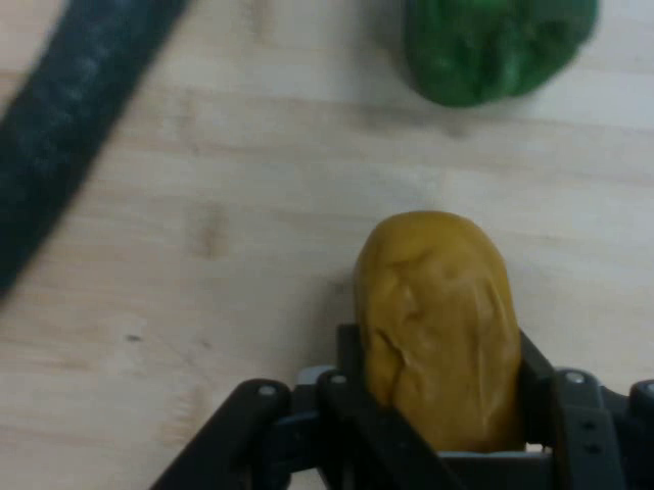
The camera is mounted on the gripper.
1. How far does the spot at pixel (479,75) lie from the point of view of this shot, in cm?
Approx. 22.1cm
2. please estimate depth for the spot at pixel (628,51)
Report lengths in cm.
Approx. 24.9cm
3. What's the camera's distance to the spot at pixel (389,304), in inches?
Approx. 6.0in
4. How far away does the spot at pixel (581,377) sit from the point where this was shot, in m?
Approx. 0.135m
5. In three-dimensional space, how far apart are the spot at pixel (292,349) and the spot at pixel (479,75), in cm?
Approx. 12.1cm
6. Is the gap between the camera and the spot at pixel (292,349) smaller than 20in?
Yes
